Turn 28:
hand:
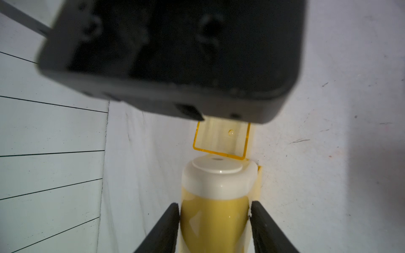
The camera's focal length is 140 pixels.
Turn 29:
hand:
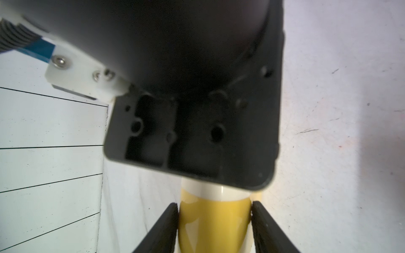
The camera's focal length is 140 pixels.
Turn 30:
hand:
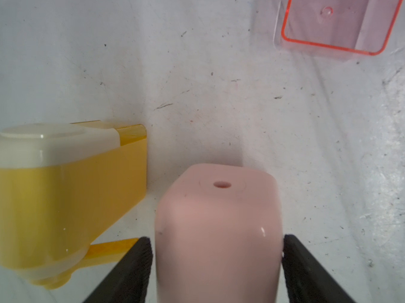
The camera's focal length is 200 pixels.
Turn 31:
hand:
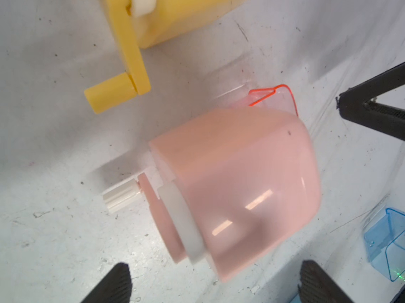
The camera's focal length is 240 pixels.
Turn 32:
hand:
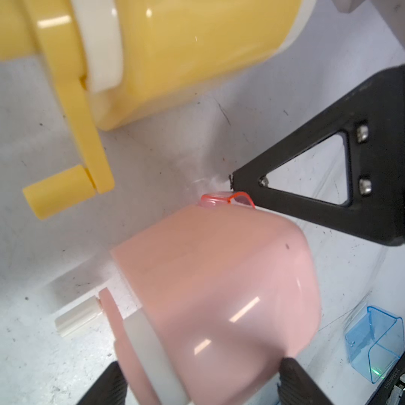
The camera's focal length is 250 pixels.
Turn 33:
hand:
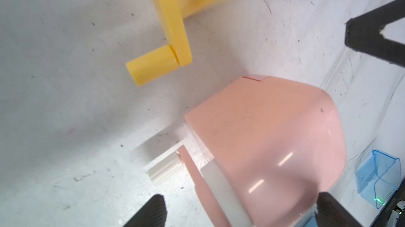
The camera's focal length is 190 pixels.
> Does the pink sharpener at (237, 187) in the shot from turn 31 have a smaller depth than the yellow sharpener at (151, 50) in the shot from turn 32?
no
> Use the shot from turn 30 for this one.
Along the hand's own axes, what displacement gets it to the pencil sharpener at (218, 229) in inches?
0.2 to the right; 1.0 up; 0.5 back
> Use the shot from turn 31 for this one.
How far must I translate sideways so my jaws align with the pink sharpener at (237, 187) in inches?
0.5 to the right
